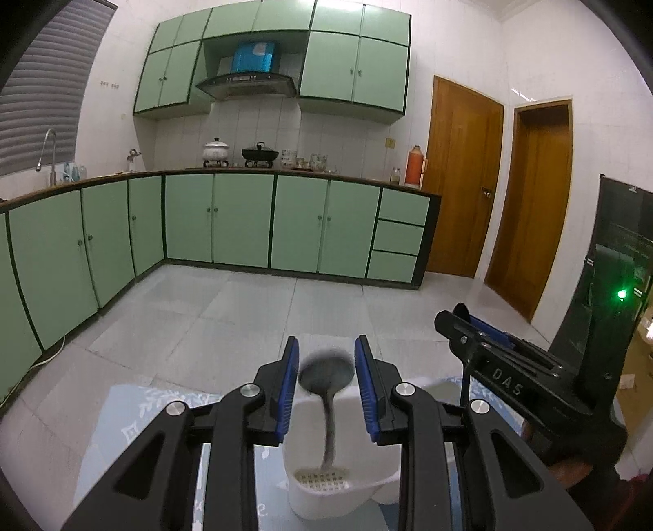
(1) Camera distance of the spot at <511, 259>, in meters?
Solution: 2.142 meters.
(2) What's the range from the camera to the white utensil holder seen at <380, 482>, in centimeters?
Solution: 10.2 centimeters.
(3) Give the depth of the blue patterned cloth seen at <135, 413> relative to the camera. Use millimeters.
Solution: 201 millimeters.
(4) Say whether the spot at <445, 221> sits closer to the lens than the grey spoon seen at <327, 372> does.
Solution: Nope.
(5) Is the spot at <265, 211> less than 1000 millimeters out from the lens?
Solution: Nope.
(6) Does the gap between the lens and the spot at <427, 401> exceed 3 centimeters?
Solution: Yep.
